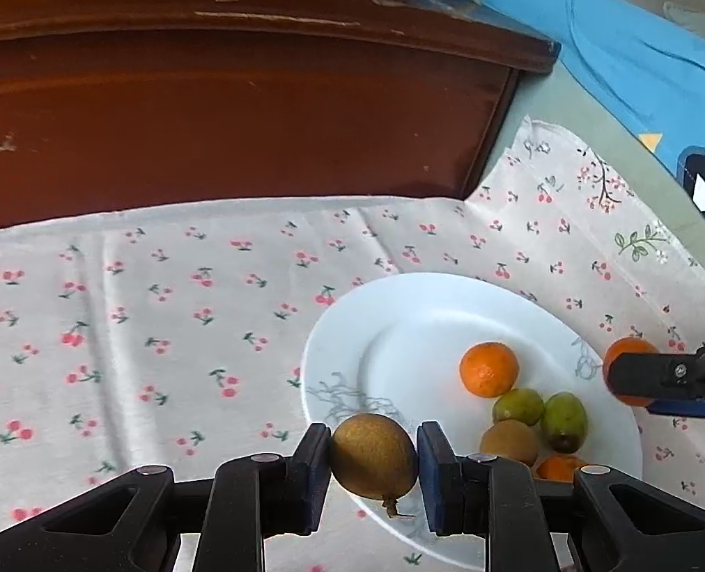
Question: Tell me the depth offset from pixel (298,393) to pixel (639,142). Use mm.
Answer: 60

Question: What's the as-the-crow-flies distance from the brown fruit at (373,466) to the white plate at (420,317)? Use mm.
Answer: 196

Question: depth from camera for the brown fruit at (373,466)
Use mm.
Answer: 133

Question: Where along the depth axis is the white plate at (420,317), counting from the camera? Use mm.
Answer: 323

Question: Can you measure pixel (671,326) to the cherry-print cloth at (29,344)? Use mm.
Answer: 402

Question: Find the real distance, not the image one, between pixel (582,367) and pixel (298,393). Use mm.
Answer: 185

